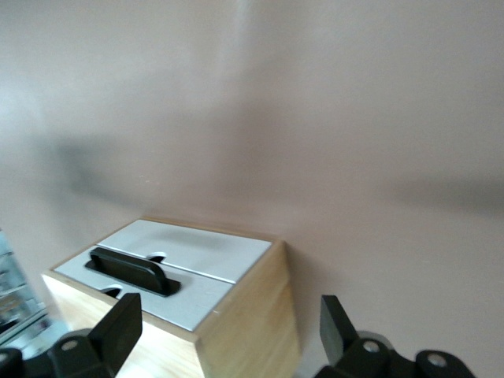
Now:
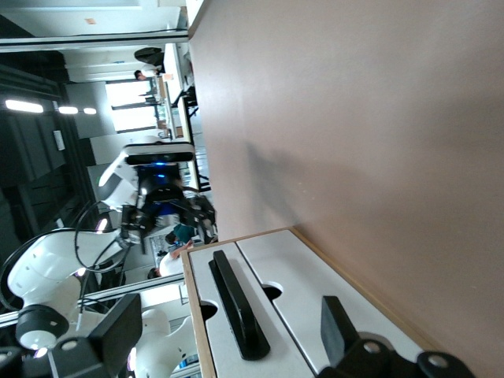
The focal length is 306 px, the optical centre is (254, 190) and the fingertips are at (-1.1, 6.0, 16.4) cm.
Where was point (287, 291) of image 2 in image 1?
[169, 252]
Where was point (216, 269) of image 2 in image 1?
[98, 265]
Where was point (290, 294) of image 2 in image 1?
[171, 253]
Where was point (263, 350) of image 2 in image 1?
[175, 286]
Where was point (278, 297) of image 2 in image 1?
[164, 259]
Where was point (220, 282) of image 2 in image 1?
[110, 270]
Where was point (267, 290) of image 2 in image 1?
[153, 259]
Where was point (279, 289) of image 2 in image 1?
[160, 255]
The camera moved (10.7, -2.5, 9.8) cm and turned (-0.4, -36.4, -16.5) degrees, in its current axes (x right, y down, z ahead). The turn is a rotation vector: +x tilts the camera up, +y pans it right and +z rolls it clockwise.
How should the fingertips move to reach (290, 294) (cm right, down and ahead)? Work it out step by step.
Match in image 1: (171, 253)
Lens distortion: small
Corrected for the turn = (171, 253) rotated by (0.4, 36.4, 16.5) degrees = (355, 254)
Disparity in x = 355 - 290 = 65 px
Pixels from centre = 355 - 254 = 101 px
Depth = (focal length * move right - pixels from centre * move ahead) / disparity = (306 * 10.7 - 101 * 9.8) / 65 = (3274.2 - 989.8) / 65 = 2284.4 / 65 = 35.1 cm
Right of the camera = (x - centre x) * depth / focal length = (290 - 254) * 35.1 / 306 = 4.1 cm
Down from the camera = (y - centre y) * depth / focal length = (294 - 190) * 35.1 / 306 = 11.9 cm
Offset = (right, down, depth) - fingertips = (4.1, 11.9, 35.1) - (-1.1, 6.0, 16.4) = (5.2, 5.9, 18.7) cm
If I closed now, would that point be between the fingertips? no
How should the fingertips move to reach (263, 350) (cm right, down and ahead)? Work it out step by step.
Match in image 1: (175, 286)
Lens distortion: small
Corrected for the turn = (175, 286) rotated by (0.4, 36.4, 16.5) degrees = (349, 287)
Disparity in x = 349 - 263 = 86 px
Pixels from centre = 349 - 254 = 95 px
Depth = (focal length * move right - pixels from centre * move ahead) / disparity = (306 * 10.7 - 95 * 9.8) / 86 = (3274.2 - 931) / 86 = 2343.2 / 86 = 27.2 cm
Right of the camera ≈ 0.8 cm
Down from the camera ≈ 14.4 cm
Offset = (right, down, depth) - fingertips = (0.8, 14.4, 27.2) - (-1.1, 6.0, 16.4) = (1.9, 8.4, 10.8) cm
If I closed now, would that point be between the fingertips? no
